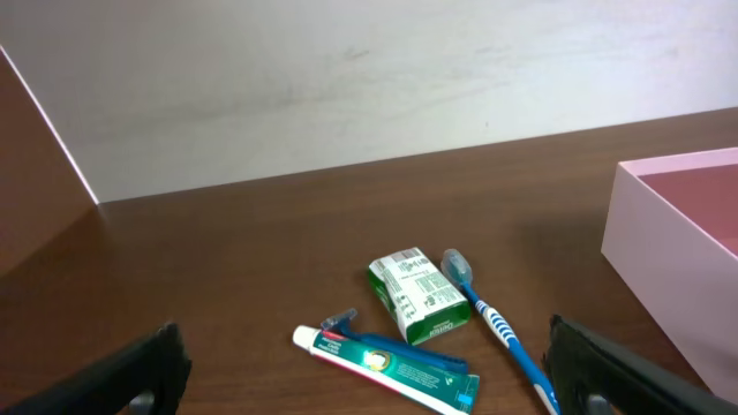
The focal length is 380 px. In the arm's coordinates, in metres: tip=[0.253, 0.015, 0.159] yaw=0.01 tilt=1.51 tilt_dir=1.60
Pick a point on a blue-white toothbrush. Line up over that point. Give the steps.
Blue-white toothbrush: at (454, 265)
Where the gripper would land: below the picture
Offset right in the picture ≈ 0.053 m
Offset up in the picture ≈ 0.205 m
Picture right, in the arm's axes = (cos(yaw), sin(yaw)) = (cos(0.01), sin(0.01)) = (1.000, 0.010)
Picture up, in the arm's axes = (-sin(yaw), cos(yaw)) = (-0.010, 1.000)
Move = offset right · picture right + offset up · picture up = 0.053 · (1.000, 0.010) + 0.205 · (-0.010, 1.000) = (0.051, 0.206) m
Goal = tip + move = (0.253, 0.015) + (0.051, 0.206) = (0.304, 0.221) m
Distance to move = √(0.051² + 0.206²) = 0.212 m
Lined up already (within 0.02 m)? 0.212 ≥ 0.02, so no
